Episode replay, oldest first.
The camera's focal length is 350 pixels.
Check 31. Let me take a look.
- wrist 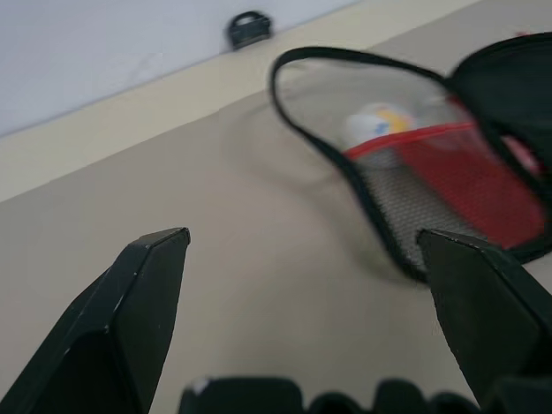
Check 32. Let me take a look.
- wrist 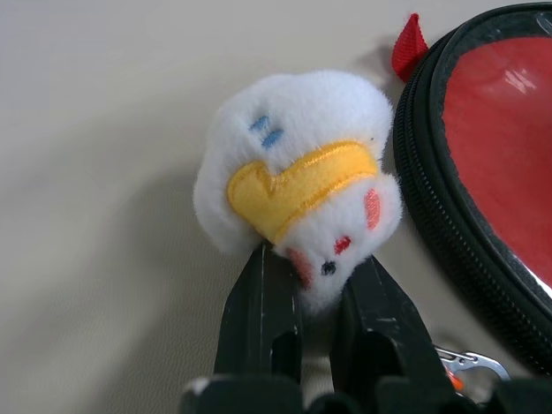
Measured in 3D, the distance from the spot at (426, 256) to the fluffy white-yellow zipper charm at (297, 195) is 0.07 meters.
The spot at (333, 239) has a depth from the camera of 0.07 meters.
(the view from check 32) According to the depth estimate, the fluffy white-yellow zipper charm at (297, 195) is 0.07 meters from the camera.
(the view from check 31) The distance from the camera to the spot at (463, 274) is 0.08 meters.
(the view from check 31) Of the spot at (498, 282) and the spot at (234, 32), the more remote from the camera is the spot at (234, 32).
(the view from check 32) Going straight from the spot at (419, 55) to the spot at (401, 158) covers 0.06 meters.
